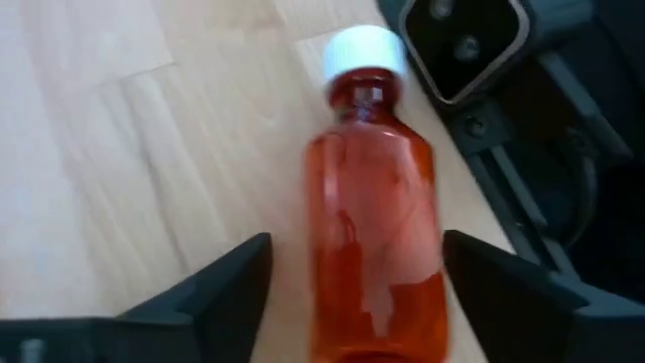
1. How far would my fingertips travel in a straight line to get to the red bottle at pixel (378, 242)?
approx 2.1 cm
